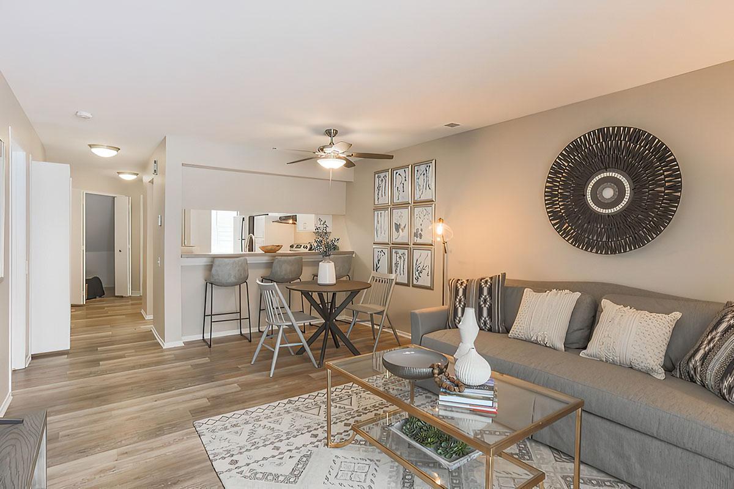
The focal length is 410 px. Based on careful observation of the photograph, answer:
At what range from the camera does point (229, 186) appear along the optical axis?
5258 millimetres

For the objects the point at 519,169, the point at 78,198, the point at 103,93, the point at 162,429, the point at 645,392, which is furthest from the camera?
the point at 78,198

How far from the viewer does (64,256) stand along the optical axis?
173 inches

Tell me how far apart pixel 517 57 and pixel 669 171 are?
4.54 ft

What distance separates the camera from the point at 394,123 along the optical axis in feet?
13.5

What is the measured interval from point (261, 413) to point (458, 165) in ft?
10.4

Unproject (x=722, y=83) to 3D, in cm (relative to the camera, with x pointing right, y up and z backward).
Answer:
(232, 105, -267)

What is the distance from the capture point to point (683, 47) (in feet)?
7.98

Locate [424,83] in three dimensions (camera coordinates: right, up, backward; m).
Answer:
(0.42, 1.19, -3.02)

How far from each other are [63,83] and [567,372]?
13.2ft

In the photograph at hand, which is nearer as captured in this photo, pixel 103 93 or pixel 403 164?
pixel 103 93

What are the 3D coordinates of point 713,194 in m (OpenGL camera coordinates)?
(2.30, 0.34, -2.72)

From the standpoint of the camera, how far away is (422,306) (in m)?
5.00

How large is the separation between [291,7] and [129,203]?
24.5 ft

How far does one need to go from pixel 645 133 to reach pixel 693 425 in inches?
80.9

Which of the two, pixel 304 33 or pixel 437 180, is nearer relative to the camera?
pixel 304 33

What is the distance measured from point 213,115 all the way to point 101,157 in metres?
3.28

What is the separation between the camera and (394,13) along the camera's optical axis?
2.07 meters

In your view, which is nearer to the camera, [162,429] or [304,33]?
[304,33]

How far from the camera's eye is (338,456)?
241 centimetres

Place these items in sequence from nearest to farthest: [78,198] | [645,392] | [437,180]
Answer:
[645,392] → [437,180] → [78,198]

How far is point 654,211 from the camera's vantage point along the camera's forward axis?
295 cm

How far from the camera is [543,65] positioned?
8.86 ft
